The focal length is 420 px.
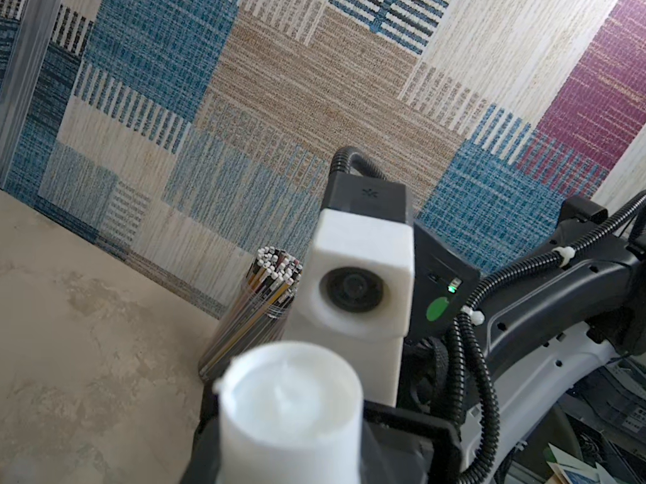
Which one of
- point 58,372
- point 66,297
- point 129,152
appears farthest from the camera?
point 129,152

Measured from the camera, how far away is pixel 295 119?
670 millimetres

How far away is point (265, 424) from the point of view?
64mm

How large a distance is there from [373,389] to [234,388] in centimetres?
11.2

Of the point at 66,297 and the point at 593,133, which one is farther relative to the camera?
the point at 593,133

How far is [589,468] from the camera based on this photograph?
881 mm

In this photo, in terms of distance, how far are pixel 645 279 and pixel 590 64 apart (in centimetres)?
38.7

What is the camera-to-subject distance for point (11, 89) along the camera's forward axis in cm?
66.3

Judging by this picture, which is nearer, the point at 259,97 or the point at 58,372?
the point at 58,372

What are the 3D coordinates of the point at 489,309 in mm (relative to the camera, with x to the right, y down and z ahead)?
(121, 45, 332)

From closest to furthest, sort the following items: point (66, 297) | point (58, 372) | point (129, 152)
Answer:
1. point (58, 372)
2. point (66, 297)
3. point (129, 152)

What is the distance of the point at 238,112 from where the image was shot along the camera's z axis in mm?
672

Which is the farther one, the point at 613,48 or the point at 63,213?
the point at 63,213

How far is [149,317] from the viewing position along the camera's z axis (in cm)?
62.4

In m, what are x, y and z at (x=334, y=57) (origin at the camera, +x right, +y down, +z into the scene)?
(0.014, -0.270, 0.636)

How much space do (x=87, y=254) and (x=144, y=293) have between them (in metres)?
0.11

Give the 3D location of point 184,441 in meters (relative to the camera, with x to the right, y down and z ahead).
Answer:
(-0.162, 0.211, 0.495)

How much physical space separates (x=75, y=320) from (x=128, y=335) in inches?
2.73

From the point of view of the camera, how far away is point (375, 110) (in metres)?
0.66

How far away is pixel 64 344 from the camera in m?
0.50

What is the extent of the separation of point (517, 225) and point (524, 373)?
342mm

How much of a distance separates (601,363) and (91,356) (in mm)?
542

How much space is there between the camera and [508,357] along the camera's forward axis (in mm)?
327
